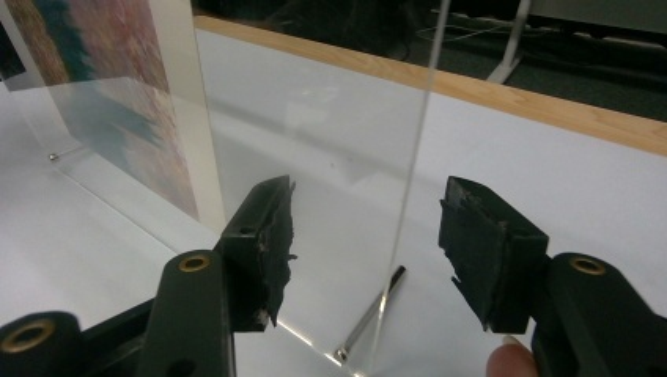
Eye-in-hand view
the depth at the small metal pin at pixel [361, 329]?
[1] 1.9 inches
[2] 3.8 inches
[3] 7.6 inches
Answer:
3
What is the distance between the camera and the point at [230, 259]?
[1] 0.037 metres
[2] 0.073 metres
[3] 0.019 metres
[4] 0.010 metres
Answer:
2
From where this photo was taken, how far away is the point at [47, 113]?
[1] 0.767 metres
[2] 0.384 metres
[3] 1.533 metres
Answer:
2
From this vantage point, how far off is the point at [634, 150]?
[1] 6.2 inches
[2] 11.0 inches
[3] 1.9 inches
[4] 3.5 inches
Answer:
2
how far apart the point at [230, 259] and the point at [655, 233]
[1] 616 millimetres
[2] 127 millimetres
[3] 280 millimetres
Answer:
3
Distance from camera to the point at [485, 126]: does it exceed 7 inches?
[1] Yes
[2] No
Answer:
1
